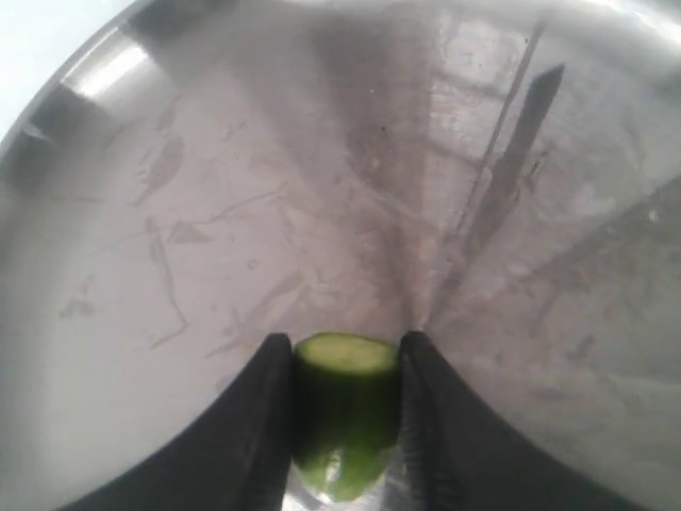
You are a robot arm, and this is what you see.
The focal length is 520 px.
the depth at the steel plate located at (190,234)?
17.1 cm
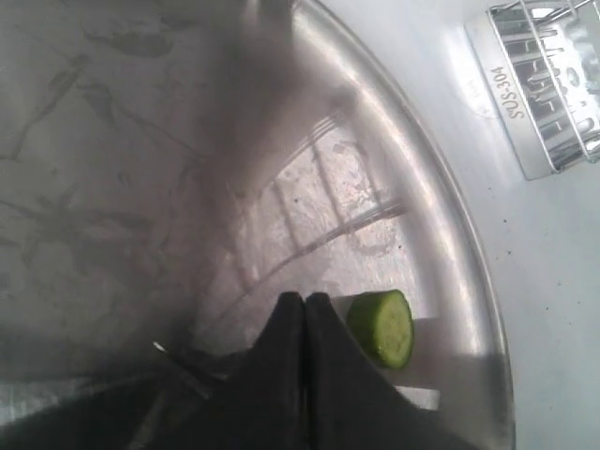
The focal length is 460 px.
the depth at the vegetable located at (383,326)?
15.7 cm
